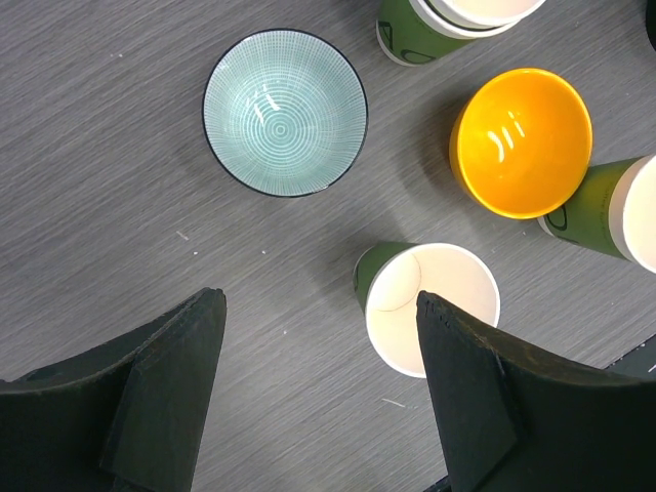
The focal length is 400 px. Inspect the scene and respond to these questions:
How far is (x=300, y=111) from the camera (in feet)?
1.037

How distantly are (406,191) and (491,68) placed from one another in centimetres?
13.1

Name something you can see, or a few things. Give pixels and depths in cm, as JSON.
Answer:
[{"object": "teal bowl", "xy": [285, 111], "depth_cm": 31.5}]

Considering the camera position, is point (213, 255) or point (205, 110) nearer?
point (205, 110)

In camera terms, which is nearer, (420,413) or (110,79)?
(110,79)

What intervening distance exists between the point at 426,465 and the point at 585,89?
0.386 meters

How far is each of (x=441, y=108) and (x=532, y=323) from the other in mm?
222

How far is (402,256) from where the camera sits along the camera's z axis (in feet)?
0.801

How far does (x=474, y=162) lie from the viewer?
0.332 meters

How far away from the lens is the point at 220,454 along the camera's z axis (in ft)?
1.180

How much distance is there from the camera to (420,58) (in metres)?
0.304

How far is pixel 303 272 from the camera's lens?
0.348 m

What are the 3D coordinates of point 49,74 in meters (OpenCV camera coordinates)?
(-0.209, -0.130, 0.299)

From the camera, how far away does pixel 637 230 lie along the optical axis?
267 mm

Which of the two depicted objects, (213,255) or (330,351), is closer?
(213,255)

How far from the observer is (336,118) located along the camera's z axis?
0.308 m

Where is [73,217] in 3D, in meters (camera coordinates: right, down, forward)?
(-0.202, -0.024, 0.315)

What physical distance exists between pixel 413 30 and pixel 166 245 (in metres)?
0.244
